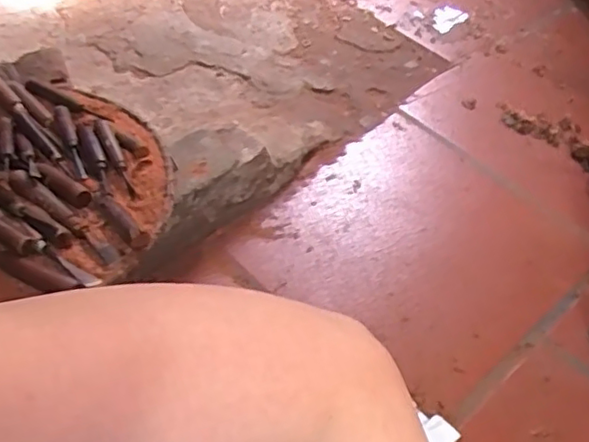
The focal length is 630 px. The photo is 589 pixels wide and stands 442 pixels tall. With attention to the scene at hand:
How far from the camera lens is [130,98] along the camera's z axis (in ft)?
3.632

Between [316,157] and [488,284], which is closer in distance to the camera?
[488,284]

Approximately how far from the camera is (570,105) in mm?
1373

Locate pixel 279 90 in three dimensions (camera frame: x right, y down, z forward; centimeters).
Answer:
(-2.9, -25.4, 122.6)

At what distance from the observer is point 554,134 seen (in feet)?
4.177

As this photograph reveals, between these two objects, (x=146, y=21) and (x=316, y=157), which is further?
(x=146, y=21)

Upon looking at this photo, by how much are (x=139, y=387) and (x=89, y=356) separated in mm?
20

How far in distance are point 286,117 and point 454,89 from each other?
0.427 metres

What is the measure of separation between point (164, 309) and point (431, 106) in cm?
114.8

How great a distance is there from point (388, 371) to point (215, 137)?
2.395 ft

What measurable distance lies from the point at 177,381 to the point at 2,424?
0.188ft

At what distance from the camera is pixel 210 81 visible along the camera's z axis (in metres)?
1.198

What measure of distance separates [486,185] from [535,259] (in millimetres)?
186

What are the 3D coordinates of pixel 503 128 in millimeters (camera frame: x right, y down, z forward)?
(421, -186, 1270)

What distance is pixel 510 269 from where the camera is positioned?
990 mm

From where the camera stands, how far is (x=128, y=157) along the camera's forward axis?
0.872 m

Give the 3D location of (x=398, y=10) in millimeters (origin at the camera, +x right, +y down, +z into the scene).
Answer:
(265, -536, 1603)

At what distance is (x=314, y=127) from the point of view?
114.1 cm

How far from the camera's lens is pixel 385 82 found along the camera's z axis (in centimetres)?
135.0

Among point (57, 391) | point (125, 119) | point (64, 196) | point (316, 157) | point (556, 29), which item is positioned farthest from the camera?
point (556, 29)

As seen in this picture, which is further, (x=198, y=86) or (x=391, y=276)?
(x=198, y=86)

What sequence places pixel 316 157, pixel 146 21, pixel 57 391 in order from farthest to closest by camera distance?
pixel 146 21, pixel 316 157, pixel 57 391

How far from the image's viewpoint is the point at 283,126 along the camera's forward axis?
43.48 inches
